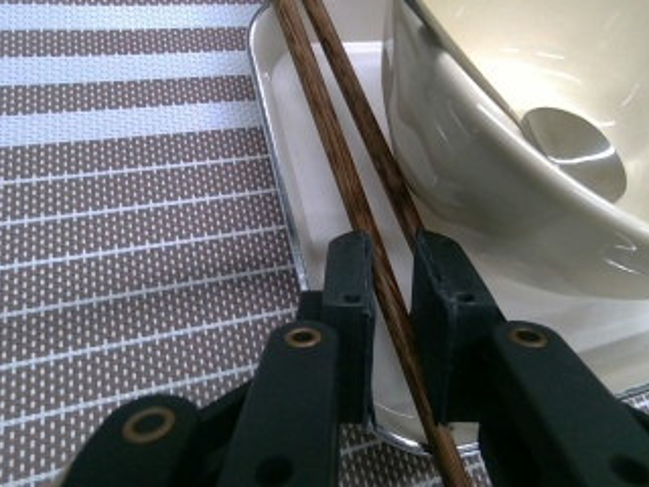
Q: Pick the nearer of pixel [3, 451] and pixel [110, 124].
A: Pixel [3, 451].
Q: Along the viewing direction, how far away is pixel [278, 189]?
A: 13.7 centimeters.
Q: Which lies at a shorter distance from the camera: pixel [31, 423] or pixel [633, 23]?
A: Pixel [31, 423].
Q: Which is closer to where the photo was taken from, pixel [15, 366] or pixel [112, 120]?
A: Pixel [15, 366].
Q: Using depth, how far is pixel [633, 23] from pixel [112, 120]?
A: 16.8 centimeters.
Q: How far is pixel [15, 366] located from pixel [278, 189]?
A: 8.0 centimeters.
